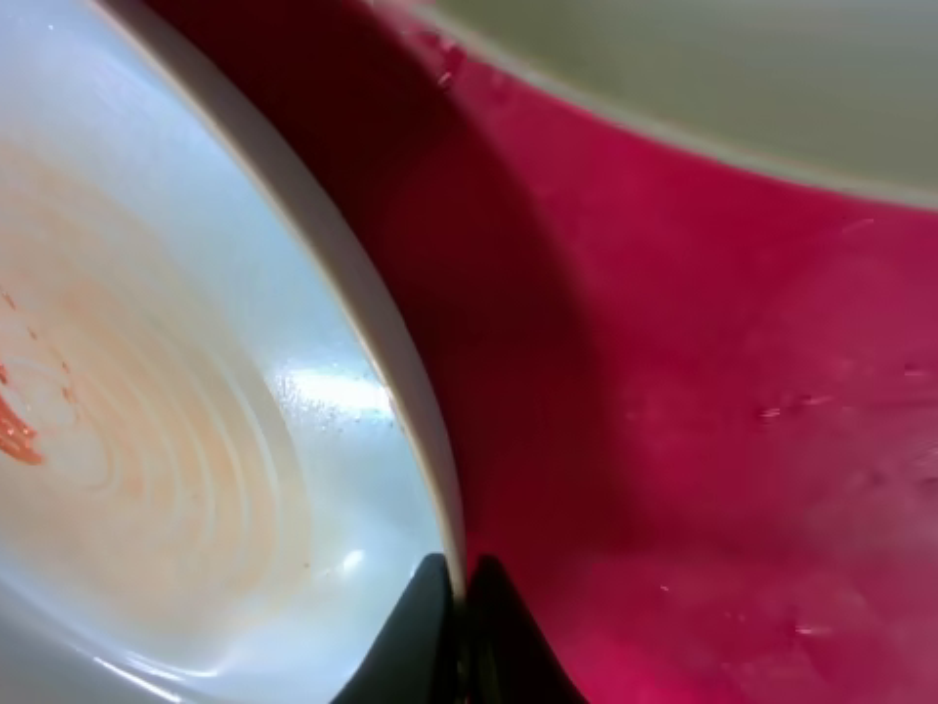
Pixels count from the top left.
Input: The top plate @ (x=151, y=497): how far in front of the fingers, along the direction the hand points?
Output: Around 27mm to go.
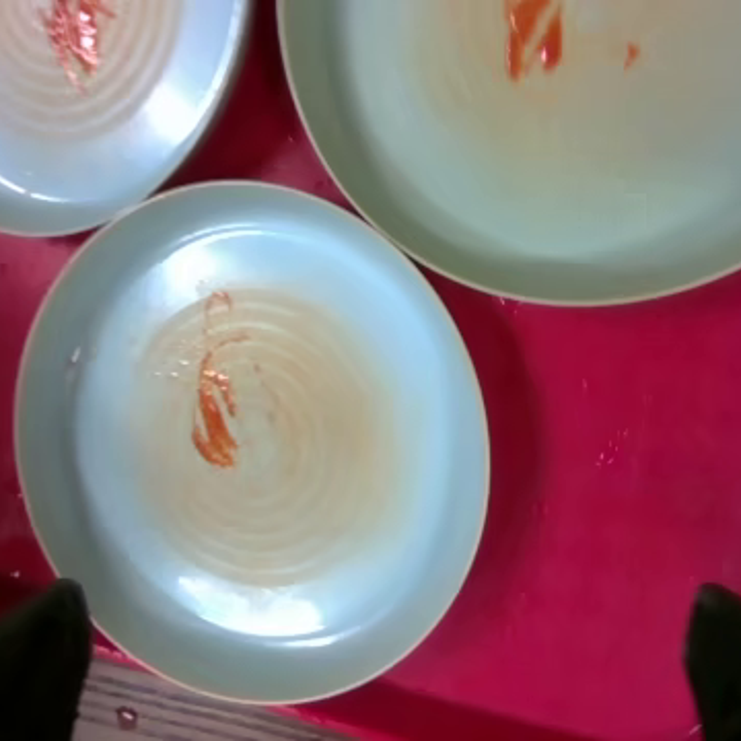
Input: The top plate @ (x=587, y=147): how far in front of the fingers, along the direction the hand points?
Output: Around 142mm to go.
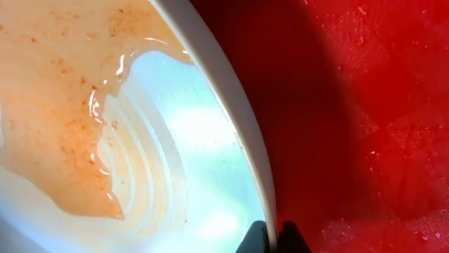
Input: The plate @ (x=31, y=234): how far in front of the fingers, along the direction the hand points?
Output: Around 39mm to go.
